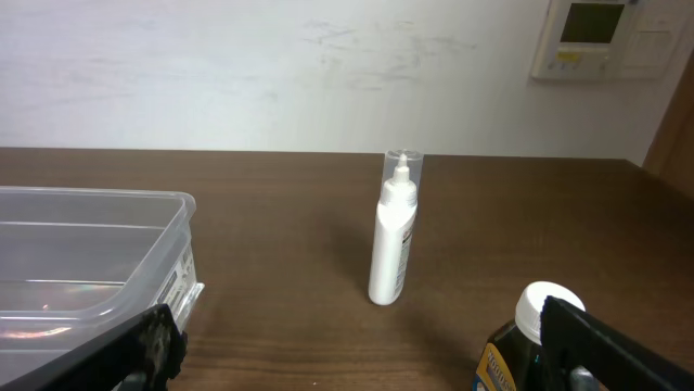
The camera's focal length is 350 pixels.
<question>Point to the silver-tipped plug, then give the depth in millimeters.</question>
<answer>I don't see a silver-tipped plug.</answer>
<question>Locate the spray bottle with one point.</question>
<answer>x=393, y=230</answer>
